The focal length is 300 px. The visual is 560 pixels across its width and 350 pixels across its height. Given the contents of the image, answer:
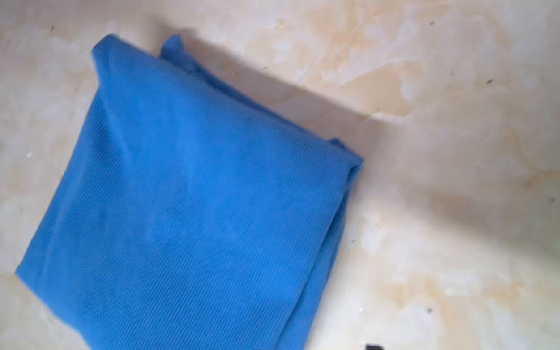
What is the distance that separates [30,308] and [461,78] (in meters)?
0.36

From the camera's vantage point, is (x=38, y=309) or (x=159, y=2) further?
(x=38, y=309)

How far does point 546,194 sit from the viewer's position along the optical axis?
137 millimetres

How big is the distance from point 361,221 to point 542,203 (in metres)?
0.09

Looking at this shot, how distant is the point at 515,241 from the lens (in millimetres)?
140

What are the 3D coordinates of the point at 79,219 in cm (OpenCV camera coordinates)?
(-12.3, 2.7, 20.1)

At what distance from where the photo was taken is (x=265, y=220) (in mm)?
156

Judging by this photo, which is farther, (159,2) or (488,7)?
(159,2)

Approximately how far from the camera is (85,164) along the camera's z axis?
0.669 feet

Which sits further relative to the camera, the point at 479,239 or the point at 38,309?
the point at 38,309

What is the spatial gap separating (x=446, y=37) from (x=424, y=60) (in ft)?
0.05

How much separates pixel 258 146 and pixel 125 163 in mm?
89

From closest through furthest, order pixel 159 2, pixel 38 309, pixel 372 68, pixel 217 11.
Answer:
pixel 372 68 → pixel 217 11 → pixel 159 2 → pixel 38 309

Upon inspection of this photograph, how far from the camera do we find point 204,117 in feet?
0.57

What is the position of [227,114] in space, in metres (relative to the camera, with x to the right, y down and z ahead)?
(-0.027, -0.030, 0.171)

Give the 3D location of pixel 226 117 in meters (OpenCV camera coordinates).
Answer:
(-0.028, -0.028, 0.170)

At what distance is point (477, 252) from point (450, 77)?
9.0 centimetres

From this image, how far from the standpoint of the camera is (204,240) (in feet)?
0.55

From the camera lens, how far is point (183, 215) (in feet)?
0.57

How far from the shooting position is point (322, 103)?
18.8 cm

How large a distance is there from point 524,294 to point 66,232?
0.873ft

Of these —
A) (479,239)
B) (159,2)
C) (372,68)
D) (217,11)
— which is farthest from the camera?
(159,2)

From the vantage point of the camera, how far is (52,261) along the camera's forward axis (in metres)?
0.20
